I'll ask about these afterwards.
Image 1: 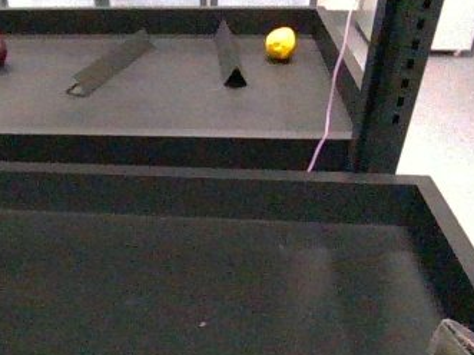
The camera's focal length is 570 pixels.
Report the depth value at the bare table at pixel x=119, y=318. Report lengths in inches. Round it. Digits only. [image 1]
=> 25
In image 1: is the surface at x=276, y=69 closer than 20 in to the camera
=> No
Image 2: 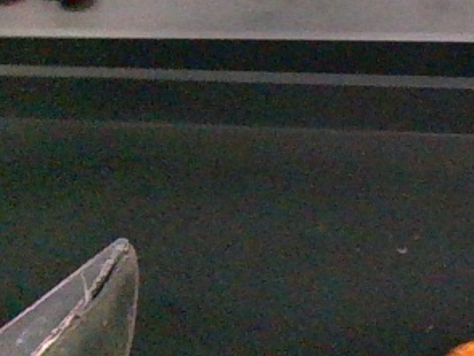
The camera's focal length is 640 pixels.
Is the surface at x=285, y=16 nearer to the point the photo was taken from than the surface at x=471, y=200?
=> No
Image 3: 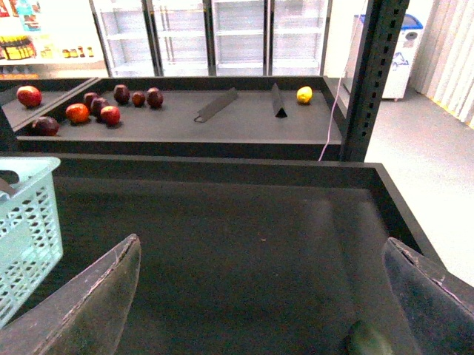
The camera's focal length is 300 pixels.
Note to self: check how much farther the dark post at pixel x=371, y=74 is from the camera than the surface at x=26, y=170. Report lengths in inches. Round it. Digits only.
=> 7
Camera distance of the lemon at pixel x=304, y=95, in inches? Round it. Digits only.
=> 52
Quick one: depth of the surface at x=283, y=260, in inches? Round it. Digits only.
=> 24
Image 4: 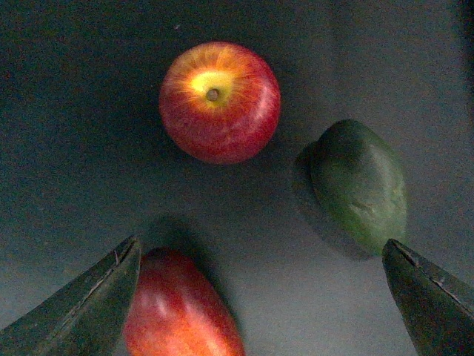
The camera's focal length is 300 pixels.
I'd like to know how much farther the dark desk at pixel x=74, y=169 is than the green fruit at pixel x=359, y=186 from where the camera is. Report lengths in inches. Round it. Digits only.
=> 2
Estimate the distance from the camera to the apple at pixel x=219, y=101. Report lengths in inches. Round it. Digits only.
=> 7
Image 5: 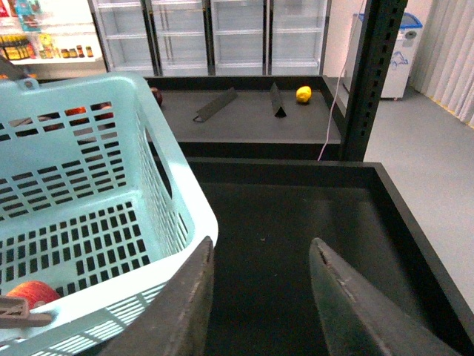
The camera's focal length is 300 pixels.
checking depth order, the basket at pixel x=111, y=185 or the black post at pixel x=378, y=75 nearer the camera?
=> basket
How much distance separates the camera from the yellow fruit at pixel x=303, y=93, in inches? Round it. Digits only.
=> 51
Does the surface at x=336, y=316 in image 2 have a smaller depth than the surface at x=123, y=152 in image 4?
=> No
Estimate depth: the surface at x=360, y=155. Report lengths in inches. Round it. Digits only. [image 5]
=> 31
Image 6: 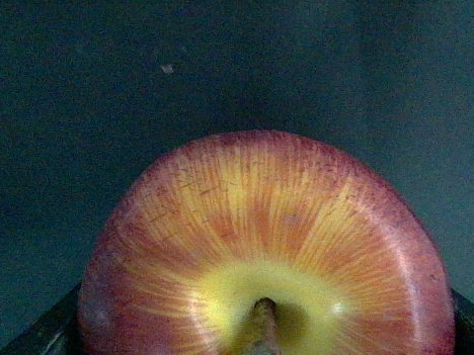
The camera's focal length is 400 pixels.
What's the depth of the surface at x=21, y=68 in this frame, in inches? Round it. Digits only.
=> 14
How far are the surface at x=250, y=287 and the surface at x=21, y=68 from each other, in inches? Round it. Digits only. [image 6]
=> 14
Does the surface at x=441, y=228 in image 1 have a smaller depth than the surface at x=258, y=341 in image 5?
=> No
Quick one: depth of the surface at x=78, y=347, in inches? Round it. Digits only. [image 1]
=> 24
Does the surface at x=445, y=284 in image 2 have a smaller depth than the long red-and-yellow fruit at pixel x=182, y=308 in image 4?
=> No
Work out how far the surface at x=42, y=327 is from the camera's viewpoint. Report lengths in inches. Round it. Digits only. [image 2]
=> 3
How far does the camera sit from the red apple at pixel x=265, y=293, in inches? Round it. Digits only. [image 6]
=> 3
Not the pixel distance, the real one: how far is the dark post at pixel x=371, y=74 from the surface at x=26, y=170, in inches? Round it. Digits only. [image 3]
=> 28
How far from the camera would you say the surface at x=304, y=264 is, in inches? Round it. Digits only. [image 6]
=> 3
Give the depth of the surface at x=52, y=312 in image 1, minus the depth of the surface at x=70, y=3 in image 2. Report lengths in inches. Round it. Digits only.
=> -24
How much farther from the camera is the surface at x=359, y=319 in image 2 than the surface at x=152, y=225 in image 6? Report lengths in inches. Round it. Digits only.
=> 20
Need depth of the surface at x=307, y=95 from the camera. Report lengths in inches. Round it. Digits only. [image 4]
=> 10
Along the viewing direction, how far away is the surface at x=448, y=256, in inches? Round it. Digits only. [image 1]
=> 28
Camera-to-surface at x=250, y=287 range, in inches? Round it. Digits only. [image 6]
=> 3
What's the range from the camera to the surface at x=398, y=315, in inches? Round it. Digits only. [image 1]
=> 27
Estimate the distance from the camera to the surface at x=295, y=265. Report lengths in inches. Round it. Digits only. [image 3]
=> 23
